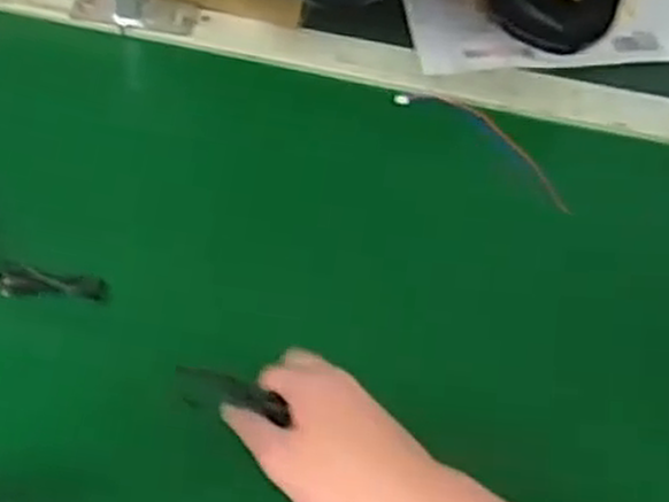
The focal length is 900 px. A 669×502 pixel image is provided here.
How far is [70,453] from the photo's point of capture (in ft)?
2.585

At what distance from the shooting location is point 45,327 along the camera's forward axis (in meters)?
0.786

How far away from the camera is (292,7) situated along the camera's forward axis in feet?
2.470

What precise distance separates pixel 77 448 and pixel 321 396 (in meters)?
0.410

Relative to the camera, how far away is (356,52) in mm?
755

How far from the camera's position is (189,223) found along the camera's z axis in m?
0.828

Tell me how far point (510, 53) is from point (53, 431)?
0.516 metres

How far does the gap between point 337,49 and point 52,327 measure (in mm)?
351

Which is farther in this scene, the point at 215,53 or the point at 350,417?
the point at 215,53

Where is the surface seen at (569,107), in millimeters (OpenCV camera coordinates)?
(193, -121, 770)

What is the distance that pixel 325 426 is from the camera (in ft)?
1.459

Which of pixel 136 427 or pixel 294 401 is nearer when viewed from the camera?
pixel 294 401

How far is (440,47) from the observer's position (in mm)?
784

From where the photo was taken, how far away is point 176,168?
2.679 ft

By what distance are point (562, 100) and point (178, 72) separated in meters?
0.332

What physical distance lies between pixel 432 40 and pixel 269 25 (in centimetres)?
14.3

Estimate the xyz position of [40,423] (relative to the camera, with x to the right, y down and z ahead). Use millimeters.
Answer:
(-258, 152, 781)

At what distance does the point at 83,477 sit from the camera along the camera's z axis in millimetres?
788

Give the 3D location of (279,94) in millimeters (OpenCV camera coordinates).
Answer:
(-50, -143, 812)

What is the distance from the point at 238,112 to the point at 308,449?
44.2cm

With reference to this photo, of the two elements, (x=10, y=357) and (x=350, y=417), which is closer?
(x=350, y=417)
